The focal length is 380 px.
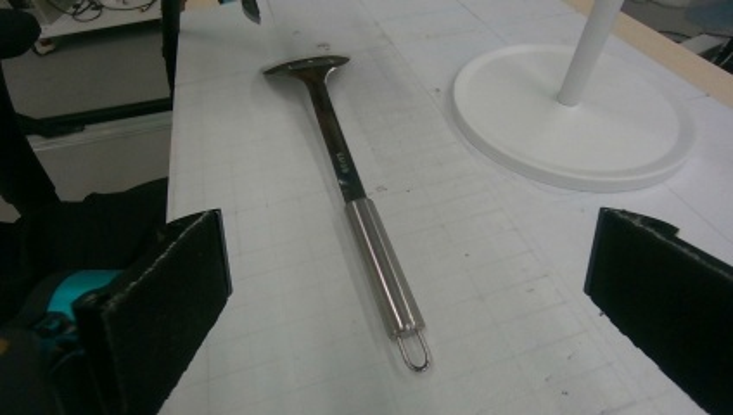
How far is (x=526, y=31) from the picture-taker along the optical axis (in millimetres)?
452

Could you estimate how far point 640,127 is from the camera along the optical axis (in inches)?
12.55

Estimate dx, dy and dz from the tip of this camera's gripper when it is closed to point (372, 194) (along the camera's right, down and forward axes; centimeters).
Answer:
(-0.4, -1.6, 17.9)

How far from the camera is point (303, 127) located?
34.7 cm

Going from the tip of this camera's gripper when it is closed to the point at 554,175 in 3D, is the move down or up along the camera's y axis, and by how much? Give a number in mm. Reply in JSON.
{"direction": "up", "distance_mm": 30}

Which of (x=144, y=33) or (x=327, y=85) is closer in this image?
(x=327, y=85)

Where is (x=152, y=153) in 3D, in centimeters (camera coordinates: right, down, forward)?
(-72.6, -18.3, 127.2)

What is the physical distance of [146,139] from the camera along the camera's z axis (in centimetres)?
131.6

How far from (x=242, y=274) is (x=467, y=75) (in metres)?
0.283

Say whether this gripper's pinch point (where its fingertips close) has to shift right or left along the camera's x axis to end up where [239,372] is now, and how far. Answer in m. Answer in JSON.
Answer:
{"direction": "left", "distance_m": 0.080}

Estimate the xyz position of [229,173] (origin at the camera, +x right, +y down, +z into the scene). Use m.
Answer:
(-0.114, -0.027, 0.311)

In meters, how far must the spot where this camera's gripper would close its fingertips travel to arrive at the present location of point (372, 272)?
0.130

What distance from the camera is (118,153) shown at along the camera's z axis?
1279mm

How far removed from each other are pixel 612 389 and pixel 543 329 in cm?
4.3

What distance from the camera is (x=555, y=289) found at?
0.235 m

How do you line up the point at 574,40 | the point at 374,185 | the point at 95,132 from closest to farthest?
the point at 374,185 < the point at 574,40 < the point at 95,132

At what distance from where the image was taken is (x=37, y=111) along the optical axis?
4.706 ft

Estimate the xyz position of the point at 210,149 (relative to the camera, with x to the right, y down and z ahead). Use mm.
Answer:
(-138, -50, 330)

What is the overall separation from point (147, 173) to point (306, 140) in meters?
1.096

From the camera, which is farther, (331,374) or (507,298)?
(507,298)

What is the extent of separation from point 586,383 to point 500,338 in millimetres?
48

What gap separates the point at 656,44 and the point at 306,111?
0.412 meters

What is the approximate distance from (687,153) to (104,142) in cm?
157.0

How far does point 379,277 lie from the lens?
0.233m

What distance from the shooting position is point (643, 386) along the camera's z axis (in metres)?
0.198

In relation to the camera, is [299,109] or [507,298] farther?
[299,109]

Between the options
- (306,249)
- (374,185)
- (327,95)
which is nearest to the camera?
(306,249)
